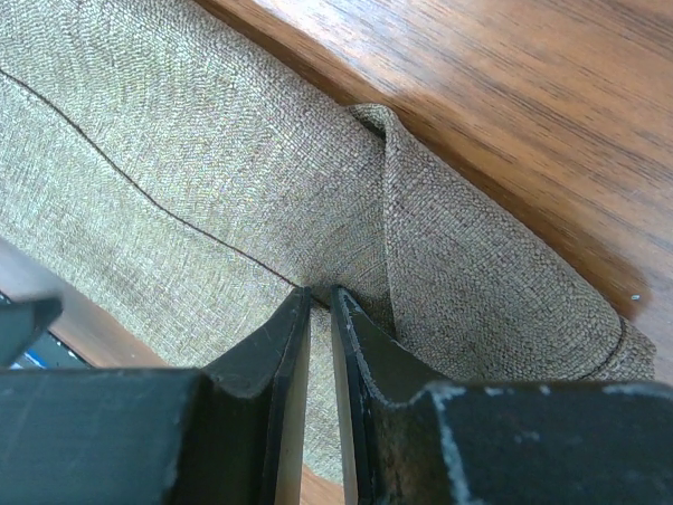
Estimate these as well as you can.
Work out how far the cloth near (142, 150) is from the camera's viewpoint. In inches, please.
around 5.6 inches
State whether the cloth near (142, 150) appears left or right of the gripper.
left
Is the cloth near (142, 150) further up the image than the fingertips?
yes
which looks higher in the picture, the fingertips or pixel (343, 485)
the fingertips
